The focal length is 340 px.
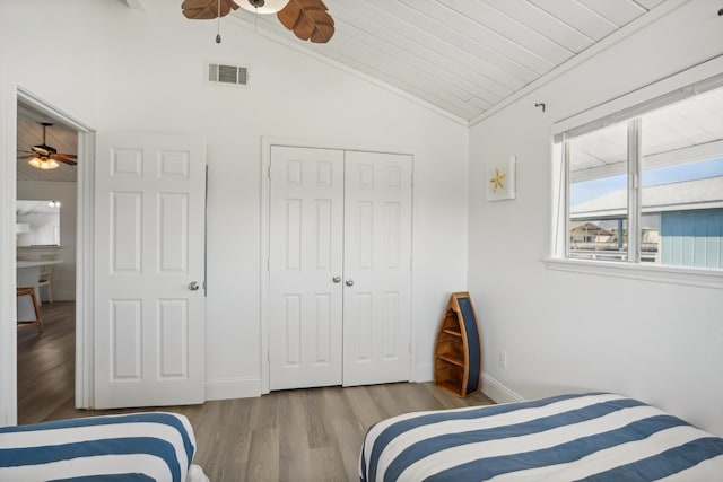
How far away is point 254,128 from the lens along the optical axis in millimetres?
2770

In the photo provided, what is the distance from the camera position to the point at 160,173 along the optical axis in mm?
2518

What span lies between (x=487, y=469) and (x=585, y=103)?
1999mm

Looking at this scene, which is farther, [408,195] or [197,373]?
[408,195]

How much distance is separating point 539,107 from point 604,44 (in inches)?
21.3

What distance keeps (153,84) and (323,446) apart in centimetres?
290

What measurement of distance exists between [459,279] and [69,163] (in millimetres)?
5400

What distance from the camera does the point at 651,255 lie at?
1716mm

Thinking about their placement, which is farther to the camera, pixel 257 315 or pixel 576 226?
pixel 257 315

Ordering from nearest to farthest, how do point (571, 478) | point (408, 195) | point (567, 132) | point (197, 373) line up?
point (571, 478)
point (567, 132)
point (197, 373)
point (408, 195)

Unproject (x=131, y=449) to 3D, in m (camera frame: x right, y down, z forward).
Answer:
(-0.77, 0.70, 1.12)

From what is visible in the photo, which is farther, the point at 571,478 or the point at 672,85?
the point at 672,85

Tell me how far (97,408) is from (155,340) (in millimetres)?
622

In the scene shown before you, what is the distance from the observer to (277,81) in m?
2.81

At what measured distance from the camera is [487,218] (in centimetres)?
291

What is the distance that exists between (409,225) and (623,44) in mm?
1842

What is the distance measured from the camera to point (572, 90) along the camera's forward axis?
2.06m

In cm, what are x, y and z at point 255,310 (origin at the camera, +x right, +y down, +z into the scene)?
(-87, 58, 277)

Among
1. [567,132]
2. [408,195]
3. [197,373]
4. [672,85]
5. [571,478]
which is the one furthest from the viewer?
[408,195]

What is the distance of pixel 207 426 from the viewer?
7.55 feet

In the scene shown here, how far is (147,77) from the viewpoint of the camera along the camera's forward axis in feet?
8.51

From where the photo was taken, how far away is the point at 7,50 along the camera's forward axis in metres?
1.68

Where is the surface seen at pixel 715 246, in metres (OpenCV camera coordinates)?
(1.51, 0.02, 1.43)
